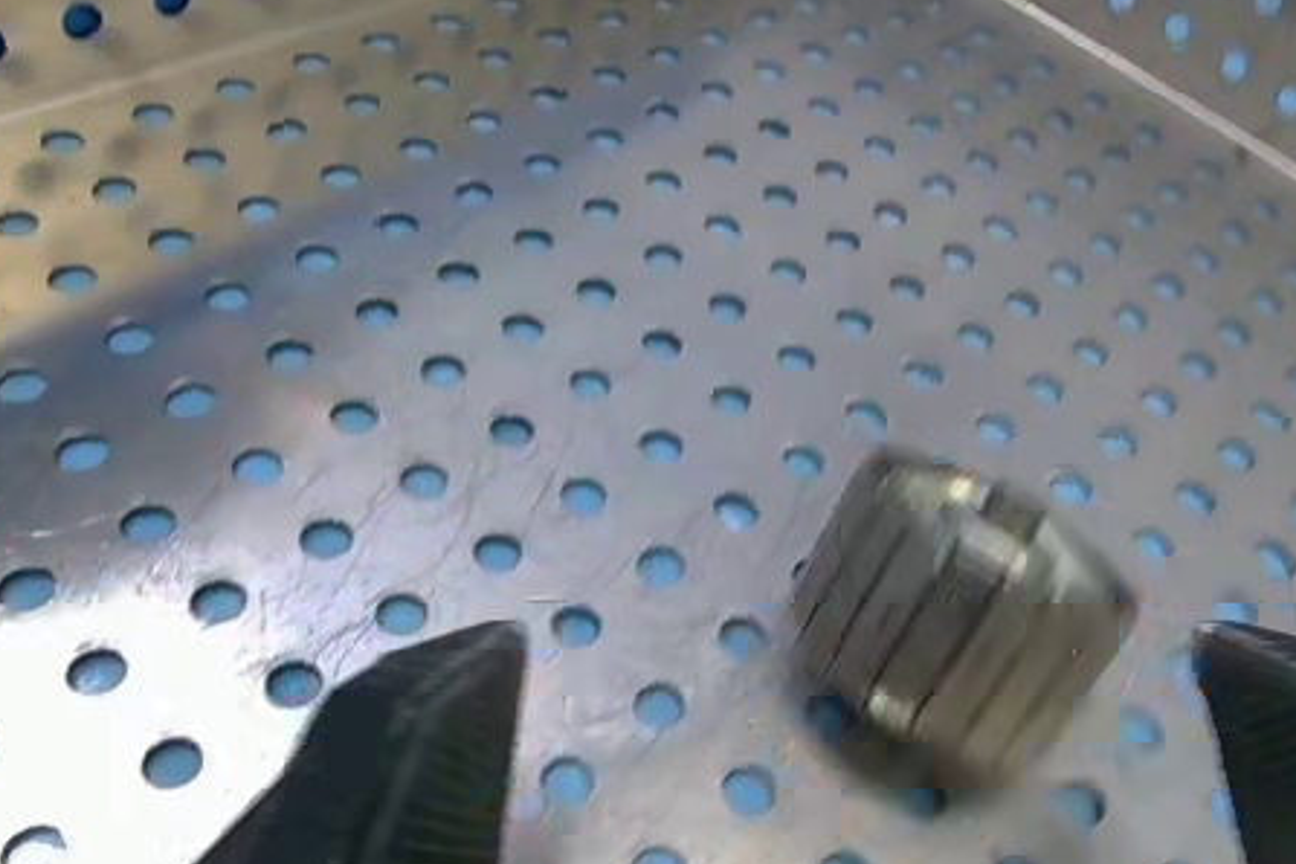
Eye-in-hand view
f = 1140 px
How far is the ridged silver roller from me, looking through this camera?
Answer:
12.1 centimetres.
Give your best guess for how wide the ridged silver roller is.
Answer:
3.5 centimetres.
